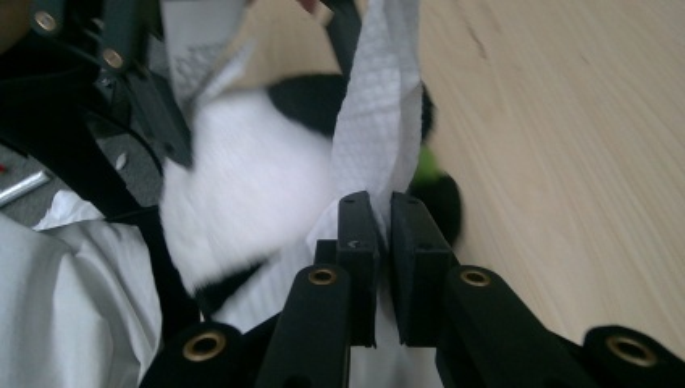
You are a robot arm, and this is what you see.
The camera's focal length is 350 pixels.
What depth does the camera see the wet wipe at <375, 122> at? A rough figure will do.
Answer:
The camera is 112mm from the wet wipe at <375, 122>.
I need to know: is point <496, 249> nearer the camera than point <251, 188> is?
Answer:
Nope.
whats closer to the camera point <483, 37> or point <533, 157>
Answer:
Point <533, 157> is nearer the lens.
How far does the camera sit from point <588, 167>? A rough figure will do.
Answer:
258mm.
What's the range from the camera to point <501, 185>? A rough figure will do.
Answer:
About 258mm from the camera.
